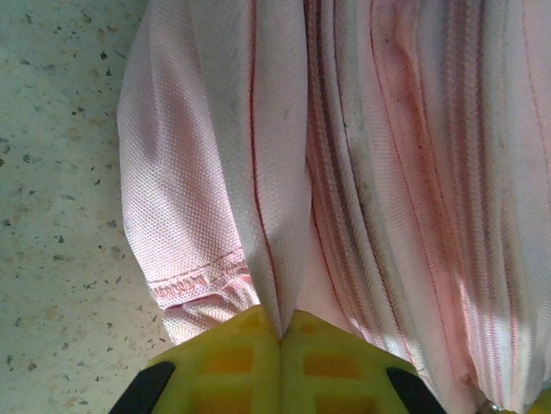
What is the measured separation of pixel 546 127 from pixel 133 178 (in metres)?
0.129

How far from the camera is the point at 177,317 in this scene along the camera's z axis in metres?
0.113

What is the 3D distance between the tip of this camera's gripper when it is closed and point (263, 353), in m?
0.026

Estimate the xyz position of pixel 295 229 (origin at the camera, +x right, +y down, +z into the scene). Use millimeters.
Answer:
(5, 6, 85)

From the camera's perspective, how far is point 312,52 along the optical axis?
9.4cm

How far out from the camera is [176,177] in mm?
97

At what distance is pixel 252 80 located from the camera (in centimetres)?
7.7

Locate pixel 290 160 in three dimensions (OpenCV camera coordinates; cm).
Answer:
(0.4, -1.1, 8.2)

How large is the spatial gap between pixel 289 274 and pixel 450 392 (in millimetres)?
101

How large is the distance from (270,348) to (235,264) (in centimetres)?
3.6

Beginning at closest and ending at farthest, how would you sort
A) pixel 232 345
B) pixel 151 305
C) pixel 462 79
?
pixel 232 345 → pixel 462 79 → pixel 151 305

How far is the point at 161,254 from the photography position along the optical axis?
0.348 feet

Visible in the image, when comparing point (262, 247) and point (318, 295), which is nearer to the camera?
point (262, 247)

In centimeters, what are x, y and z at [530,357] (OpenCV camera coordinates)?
(8.9, 5.2, 11.5)

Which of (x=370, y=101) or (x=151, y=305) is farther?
(x=151, y=305)

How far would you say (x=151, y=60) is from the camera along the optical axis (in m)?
0.092

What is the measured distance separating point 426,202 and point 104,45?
0.392 feet

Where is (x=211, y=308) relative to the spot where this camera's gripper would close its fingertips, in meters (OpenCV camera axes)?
(-0.022, -0.001, 0.016)

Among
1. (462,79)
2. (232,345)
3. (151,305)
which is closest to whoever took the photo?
(232,345)

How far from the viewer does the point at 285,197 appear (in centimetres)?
8.1

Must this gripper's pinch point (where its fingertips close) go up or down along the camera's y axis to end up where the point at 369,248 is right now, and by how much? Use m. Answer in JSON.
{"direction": "up", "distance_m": 0.021}

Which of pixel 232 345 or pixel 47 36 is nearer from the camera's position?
pixel 232 345

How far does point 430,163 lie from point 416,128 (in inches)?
0.48

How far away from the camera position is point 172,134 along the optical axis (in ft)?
0.310

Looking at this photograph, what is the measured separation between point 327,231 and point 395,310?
3.6 centimetres

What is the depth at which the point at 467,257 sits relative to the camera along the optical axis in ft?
0.366

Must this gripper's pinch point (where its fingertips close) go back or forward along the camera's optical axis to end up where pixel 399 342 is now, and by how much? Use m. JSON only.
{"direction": "forward", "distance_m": 0.021}
